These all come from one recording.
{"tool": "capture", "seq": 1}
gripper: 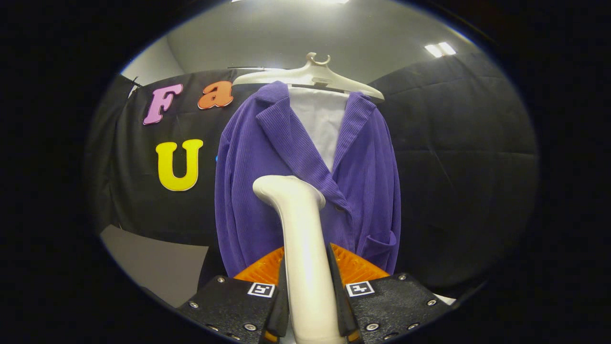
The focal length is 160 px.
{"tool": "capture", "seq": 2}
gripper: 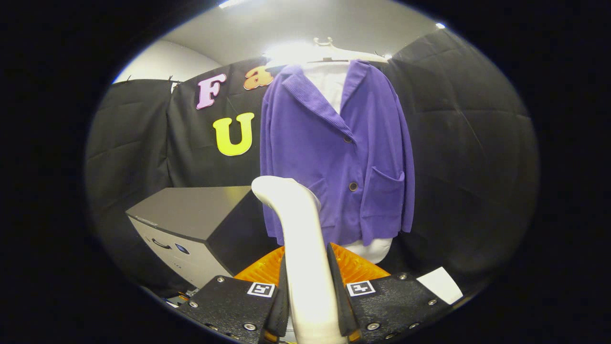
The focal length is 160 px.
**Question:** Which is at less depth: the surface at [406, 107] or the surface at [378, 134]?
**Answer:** surface at [378, 134]

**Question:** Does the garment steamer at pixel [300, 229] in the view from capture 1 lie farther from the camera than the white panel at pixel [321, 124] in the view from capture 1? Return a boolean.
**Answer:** false

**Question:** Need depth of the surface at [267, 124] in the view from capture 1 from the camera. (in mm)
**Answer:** 220

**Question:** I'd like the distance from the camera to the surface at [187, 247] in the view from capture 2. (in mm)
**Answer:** 222

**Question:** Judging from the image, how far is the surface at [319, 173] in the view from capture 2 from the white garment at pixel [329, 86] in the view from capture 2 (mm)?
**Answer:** 253

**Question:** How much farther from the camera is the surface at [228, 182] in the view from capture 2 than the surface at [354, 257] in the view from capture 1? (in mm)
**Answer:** 860

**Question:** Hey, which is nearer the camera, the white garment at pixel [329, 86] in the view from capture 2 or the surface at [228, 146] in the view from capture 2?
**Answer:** white garment at pixel [329, 86] in the view from capture 2

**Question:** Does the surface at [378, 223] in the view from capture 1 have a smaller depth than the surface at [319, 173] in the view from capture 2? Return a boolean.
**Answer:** true

